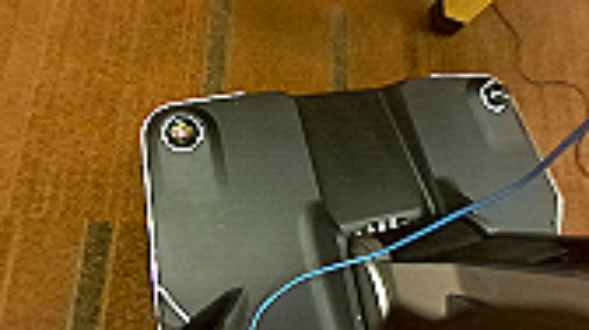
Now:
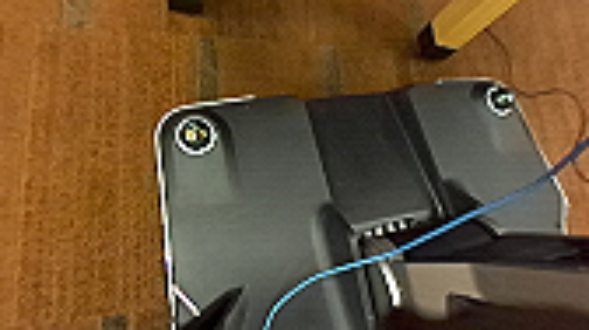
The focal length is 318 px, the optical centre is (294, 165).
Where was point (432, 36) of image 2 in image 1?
[443, 7]
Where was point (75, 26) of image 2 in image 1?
out of view
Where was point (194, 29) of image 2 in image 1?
out of view
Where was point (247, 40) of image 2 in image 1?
out of view
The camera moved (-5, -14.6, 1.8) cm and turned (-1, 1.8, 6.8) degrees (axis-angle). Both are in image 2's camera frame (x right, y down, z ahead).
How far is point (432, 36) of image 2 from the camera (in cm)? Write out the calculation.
Match in image 1: (443, 7)
Lens distortion: small
With the camera's turn undone = (443, 7) rotated by (1, -1.8, -6.8) degrees = (412, -14)
Parallax in y = -14 - 36 = -50 px
Pixels from centre = -14 - 165 = -179 px
Depth = (focal length * move down - pixels from centre * move ahead) / parallax = (318 * (-14.6) - (-179) * 1.8) / (-50) = (-4642.8 - (-322.2)) / (-50) = -4320.6 / (-50) = 86.4 cm
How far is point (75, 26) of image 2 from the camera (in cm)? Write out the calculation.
Match in image 1: out of view, so can't triangulate
Estimated depth: about 72.1 cm
